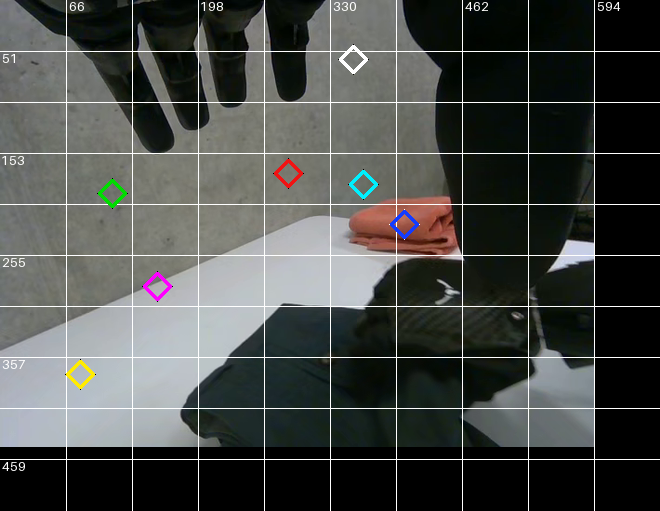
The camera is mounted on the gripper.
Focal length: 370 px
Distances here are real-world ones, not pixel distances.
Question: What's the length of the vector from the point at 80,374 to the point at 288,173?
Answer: 66.6 cm

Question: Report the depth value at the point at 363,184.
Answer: 123.7 cm

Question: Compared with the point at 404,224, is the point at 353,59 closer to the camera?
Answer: no

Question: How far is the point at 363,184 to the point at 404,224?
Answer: 58.3 cm

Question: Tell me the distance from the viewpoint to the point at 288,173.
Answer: 98.7 cm

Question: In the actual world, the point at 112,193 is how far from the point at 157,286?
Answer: 20.2 cm

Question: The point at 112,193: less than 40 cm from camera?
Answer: no

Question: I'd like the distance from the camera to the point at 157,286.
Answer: 73.6 cm

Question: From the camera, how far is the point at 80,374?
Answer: 47.4 cm

